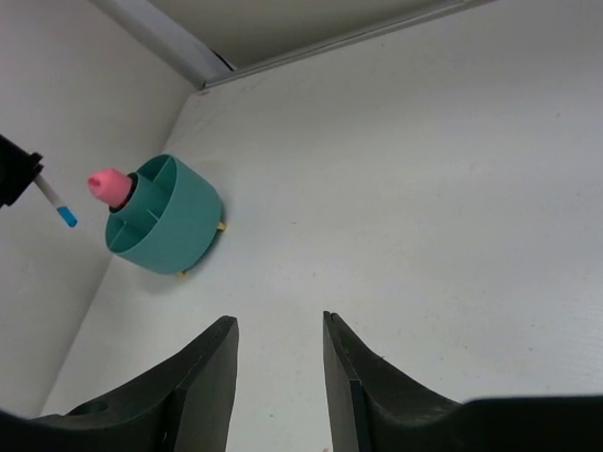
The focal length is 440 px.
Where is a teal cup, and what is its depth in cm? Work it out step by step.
Location: (164, 228)
Edge pixels: (137, 264), (194, 172)
Size in pixels = sqrt((194 - 137)**2 + (264 - 172)**2) = 108 px
Actual size ~ 13.5 cm
Depth = focal length * actual size / size in pixels = 440 * 13.5 / 108 = 55.0 cm
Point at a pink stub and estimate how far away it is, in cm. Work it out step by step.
Location: (110, 186)
Edge pixels: (101, 200), (117, 170)
Size in pixels = sqrt((117 - 101)**2 + (200 - 170)**2) = 34 px
Actual size ~ 3.9 cm
Depth = focal length * actual size / size in pixels = 440 * 3.9 / 34 = 50.5 cm
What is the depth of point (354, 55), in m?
0.571
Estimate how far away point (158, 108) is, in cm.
82.2
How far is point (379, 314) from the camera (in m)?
0.391
